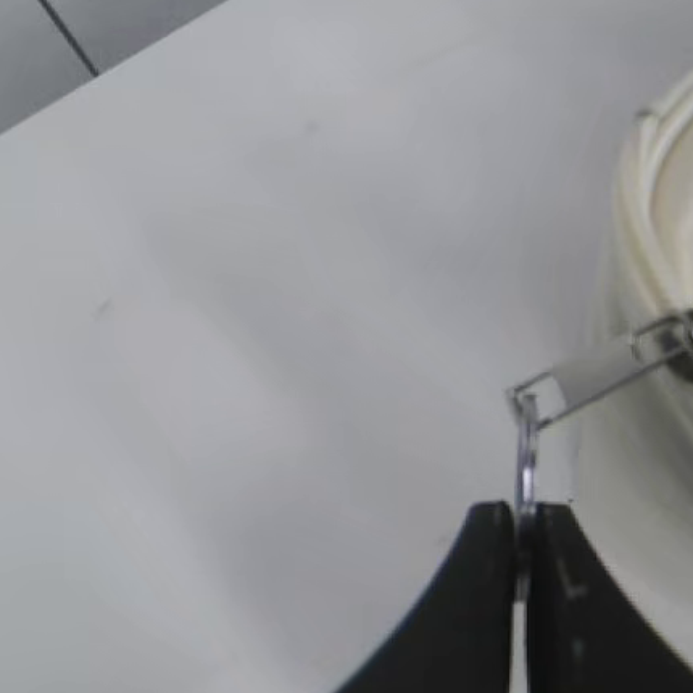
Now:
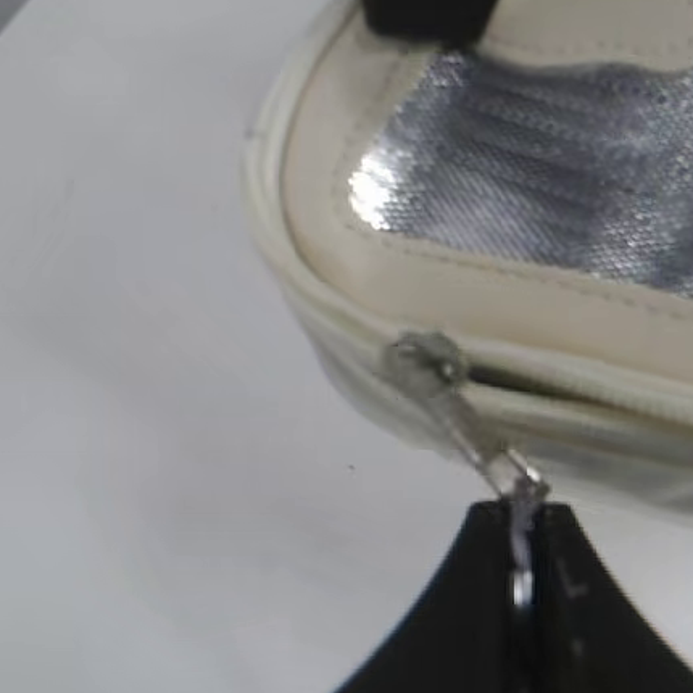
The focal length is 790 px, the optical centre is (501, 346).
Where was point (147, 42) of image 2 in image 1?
[439, 58]
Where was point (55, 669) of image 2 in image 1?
[216, 612]
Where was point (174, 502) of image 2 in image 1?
[378, 476]
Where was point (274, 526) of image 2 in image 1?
hidden
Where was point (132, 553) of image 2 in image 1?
[324, 515]
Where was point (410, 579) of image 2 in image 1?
hidden
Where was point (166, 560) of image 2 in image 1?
[357, 531]
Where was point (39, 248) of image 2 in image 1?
[296, 208]
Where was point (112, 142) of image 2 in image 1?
[387, 134]
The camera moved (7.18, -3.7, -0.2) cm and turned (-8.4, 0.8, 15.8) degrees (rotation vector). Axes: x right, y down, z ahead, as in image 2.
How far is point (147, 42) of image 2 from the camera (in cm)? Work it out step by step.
Same point in image 1: (439, 58)
Lens distortion: small
Corrected for the turn = (439, 58) rotated by (8.4, -0.8, -15.8) degrees = (326, -49)
Shift in x = 326 - 147 = 179 px
Pixels from centre = 326 - 501 = -175 px
Depth = (focal length * move right - pixels from centre * move ahead) / shift = (790 * 7.18 - (-175) * (-0.2)) / 179 = (5672.2 - 35) / 179 = 5637.2 / 179 = 31.5 cm
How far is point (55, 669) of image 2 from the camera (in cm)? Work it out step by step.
Same point in image 1: (216, 612)
Lens distortion: small
Corrected for the turn = (216, 612) rotated by (8.4, -0.8, -15.8) degrees = (281, 556)
Shift in x = 281 - 55 = 226 px
Pixels from centre = 281 - 501 = -220 px
Depth = (focal length * move right - pixels from centre * move ahead) / shift = (790 * 7.18 - (-220) * (-0.2)) / 226 = (5672.2 - 44) / 226 = 5628.2 / 226 = 24.9 cm
